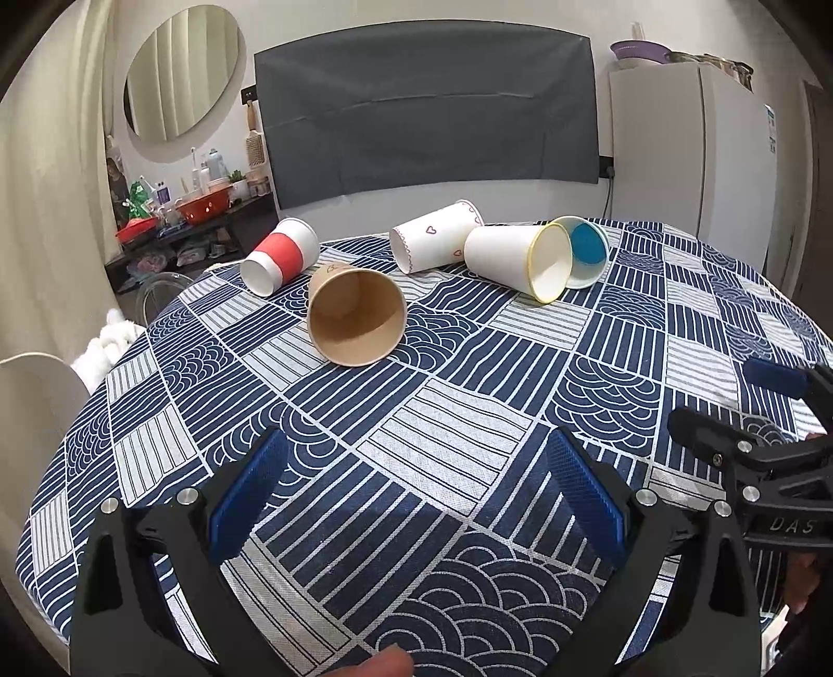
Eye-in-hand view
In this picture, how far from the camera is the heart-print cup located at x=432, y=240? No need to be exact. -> I'd estimate 12 in.
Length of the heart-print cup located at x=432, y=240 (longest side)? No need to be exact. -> Somewhere around 4 in.
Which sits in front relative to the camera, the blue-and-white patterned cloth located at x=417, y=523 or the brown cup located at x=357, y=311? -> That would be the blue-and-white patterned cloth.
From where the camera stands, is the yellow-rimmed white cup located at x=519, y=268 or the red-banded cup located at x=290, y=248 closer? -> The yellow-rimmed white cup is closer to the camera.
